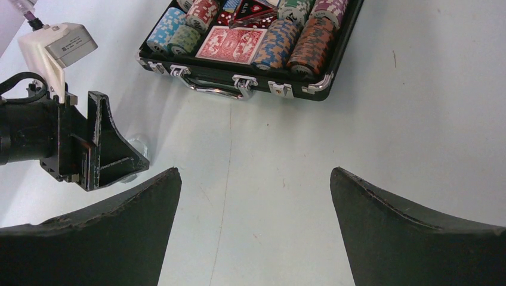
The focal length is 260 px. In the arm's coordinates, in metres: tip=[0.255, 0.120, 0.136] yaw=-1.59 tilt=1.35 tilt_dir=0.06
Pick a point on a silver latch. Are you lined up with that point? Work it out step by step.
Silver latch: at (281, 89)
Where the gripper would land if lowered vertically: (297, 214)
Gap right in the image ≈ 0.000 m
Gap up in the image ≈ 0.128 m
Image right, in the arm's axes = (cos(yaw), sin(yaw)) = (cos(-1.59), sin(-1.59)) = (-0.019, -1.000)
Image up, in the arm's axes = (-sin(yaw), cos(yaw)) = (1.000, -0.019)
Move = gap right · image right + gap up · image up = 0.000 · (-0.019, -1.000) + 0.128 · (1.000, -0.019) = (0.128, -0.002) m
Goal = tip + move = (0.255, 0.120) + (0.128, -0.002) = (0.383, 0.118) m
Length of the move = √(0.128² + (-0.002)²) = 0.128 m
Lined up (within 0.02 m)? 0.128 ≥ 0.02, so no
